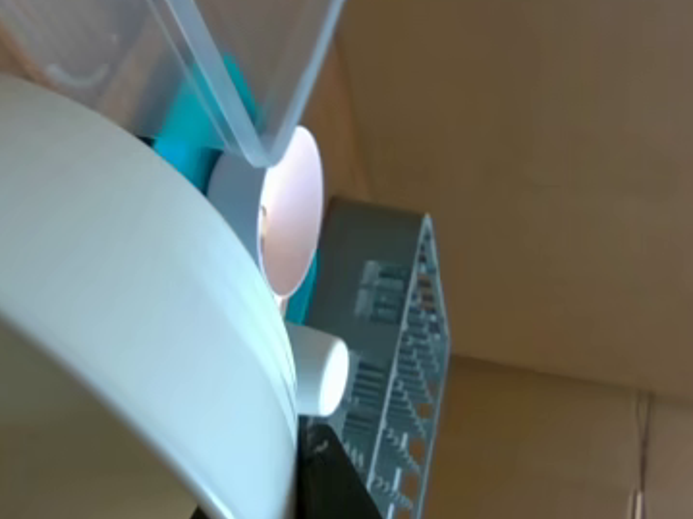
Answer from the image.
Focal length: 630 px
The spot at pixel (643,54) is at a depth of 560 millimetres.
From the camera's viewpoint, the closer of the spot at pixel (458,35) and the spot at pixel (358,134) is the spot at pixel (458,35).
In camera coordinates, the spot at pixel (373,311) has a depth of 631 millimetres.
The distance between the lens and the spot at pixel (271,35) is 309 millimetres.
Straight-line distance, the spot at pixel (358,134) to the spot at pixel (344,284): 198 millimetres.
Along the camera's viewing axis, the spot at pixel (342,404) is 598 millimetres out.
